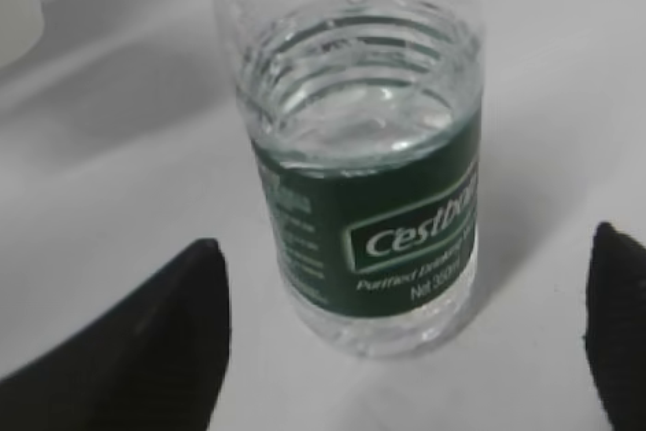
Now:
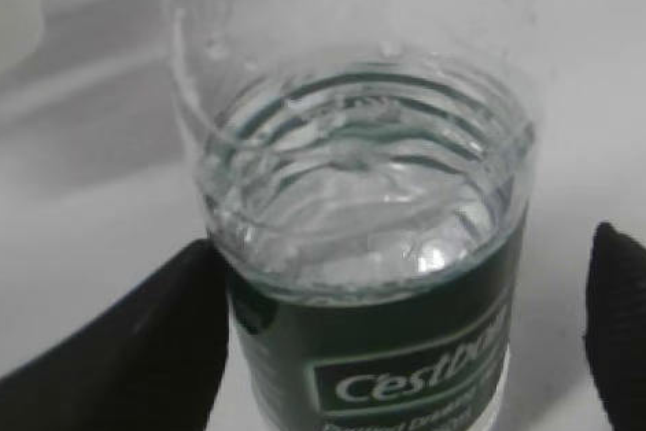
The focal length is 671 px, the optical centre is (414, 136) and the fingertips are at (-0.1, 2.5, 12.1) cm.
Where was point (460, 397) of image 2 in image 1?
[452, 247]
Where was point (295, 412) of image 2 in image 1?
[334, 277]
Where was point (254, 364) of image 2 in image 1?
[295, 247]
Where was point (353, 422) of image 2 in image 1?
[379, 274]
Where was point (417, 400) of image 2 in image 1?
[424, 248]
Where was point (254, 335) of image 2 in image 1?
[298, 217]
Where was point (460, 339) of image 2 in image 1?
[448, 196]
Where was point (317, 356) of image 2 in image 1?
[351, 221]
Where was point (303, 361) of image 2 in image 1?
[342, 227]
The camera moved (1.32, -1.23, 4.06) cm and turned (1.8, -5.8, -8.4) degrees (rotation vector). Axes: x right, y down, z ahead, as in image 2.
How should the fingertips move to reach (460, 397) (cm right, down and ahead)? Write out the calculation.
Same point in image 1: (452, 247)
Lens distortion: small
With the camera's turn undone = (452, 247) rotated by (-1.8, 5.8, 8.4) degrees = (502, 279)
Parallax in y = 279 - 397 = -118 px
Pixels from centre = 279 - 136 = 143 px
Depth = (focal length × move down - pixels from centre × move ahead) / parallax = (671 × (-1.23) - 143 × 4.06) / (-118) = (-825.33 - 580.58) / (-118) = -1405.91 / (-118) = 11.9 cm
Right of the camera = (x - centre x) × depth / focal length = (460 - 414) × 11.9 / 671 = 0.8 cm
Down from the camera = (y - centre y) × depth / focal length = (397 - 136) × 11.9 / 671 = 4.6 cm
From the fingertips = (right, down, depth) - fingertips = (0.8, 4.6, 11.9) - (-0.1, 2.5, 12.1) = (0.9, 2.1, -0.2) cm
Would closing now pinch that exact spot? maybe
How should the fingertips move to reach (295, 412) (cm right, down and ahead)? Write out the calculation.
Same point in image 1: (334, 277)
Lens distortion: small
With the camera's turn undone = (334, 277) rotated by (-1.8, 5.8, 8.4) degrees = (381, 290)
Parallax in y = 290 - 412 = -122 px
Pixels from centre = 290 - 136 = 154 px
Depth = (focal length × move down - pixels from centre × move ahead) / parallax = (671 × (-1.23) - 154 × 4.06) / (-122) = (-825.33 - 625.24) / (-122) = -1450.57 / (-122) = 11.9 cm
Right of the camera = (x - centre x) × depth / focal length = (295 - 414) × 11.9 / 671 = -2.1 cm
Down from the camera = (y - centre y) × depth / focal length = (412 - 136) × 11.9 / 671 = 4.9 cm
From the fingertips = (right, down, depth) - fingertips = (-2.1, 4.9, 11.9) - (-0.1, 2.5, 12.1) = (-2.0, 2.4, -0.2) cm
Would closing now pinch that exact spot? no
